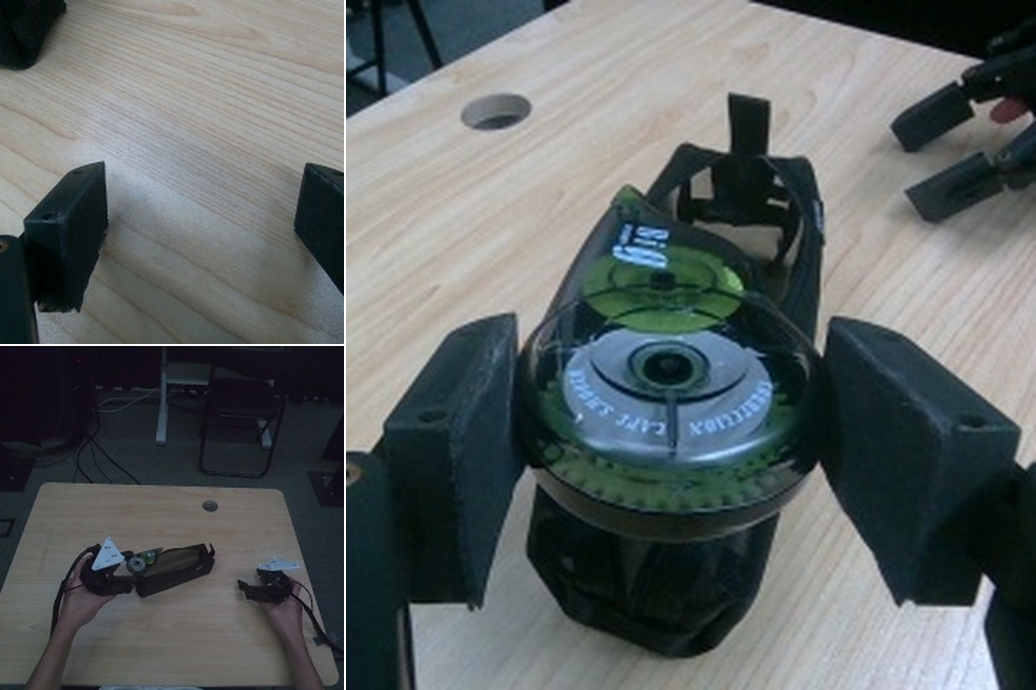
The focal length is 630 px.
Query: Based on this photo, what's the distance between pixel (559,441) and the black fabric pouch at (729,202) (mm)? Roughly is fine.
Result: 238 mm
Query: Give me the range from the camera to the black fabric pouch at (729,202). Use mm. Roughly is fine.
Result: 309 mm
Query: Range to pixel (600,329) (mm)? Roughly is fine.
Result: 103 mm
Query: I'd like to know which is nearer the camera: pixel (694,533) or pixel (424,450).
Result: Pixel (424,450)
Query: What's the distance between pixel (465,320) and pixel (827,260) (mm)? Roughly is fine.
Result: 187 mm
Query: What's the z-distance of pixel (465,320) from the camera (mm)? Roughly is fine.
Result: 297 mm
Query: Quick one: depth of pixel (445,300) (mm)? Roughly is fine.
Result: 306 mm
